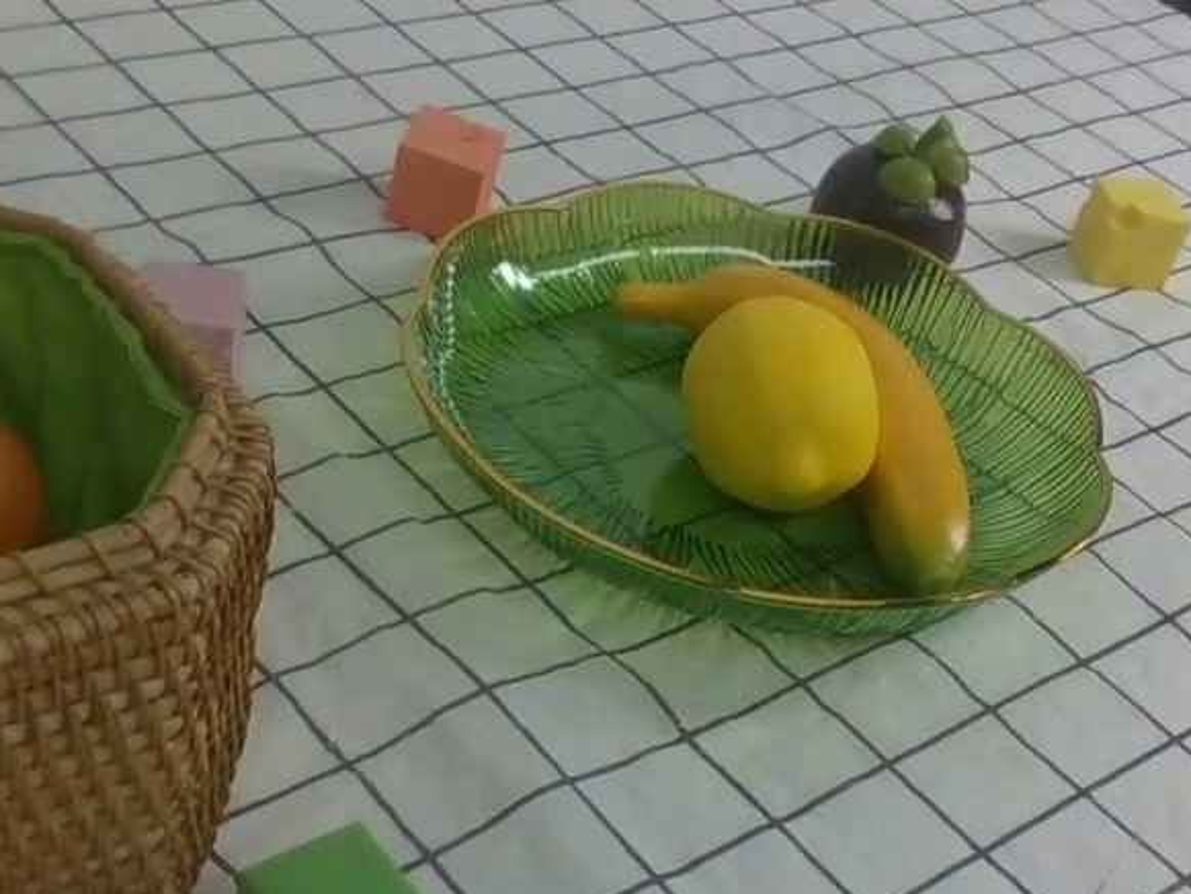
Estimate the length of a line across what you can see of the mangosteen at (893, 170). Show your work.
Actual span ≈ 5.1 cm
Opposite edges: (845, 152), (964, 197)
Span in the image = √((964 - 845)² + (197 - 152)²) = 127 px
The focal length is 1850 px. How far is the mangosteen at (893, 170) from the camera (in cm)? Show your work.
Depth = focal length × actual span / span in the image = 1850 × 5.1 / 127 = 74.3 cm
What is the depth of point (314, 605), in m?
0.58
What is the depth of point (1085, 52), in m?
1.08
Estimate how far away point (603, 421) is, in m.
0.69
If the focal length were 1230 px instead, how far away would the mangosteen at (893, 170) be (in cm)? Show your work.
Depth = focal length × actual span / span in the image = 1230 × 5.1 / 127 = 49.4 cm
